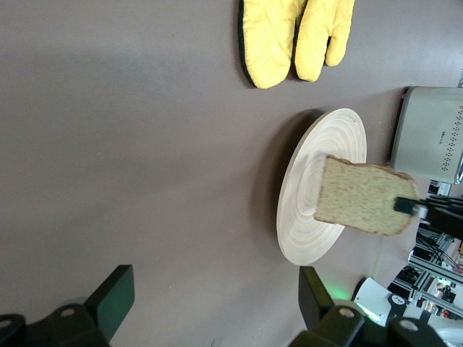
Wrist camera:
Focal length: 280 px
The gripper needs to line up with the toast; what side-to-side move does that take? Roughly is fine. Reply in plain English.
The TCP must translate sideways to align with the toast, by 221 mm right.
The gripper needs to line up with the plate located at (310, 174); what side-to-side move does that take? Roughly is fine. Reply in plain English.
The TCP must translate sideways to align with the plate, by 152 mm right.
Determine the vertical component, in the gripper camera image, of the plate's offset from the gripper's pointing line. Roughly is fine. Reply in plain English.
Relative to where the jaws point in the wrist view, the plate is 35 mm up.
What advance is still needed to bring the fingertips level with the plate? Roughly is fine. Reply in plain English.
In the gripper's forward direction, the gap from the tips to the plate measures 361 mm.
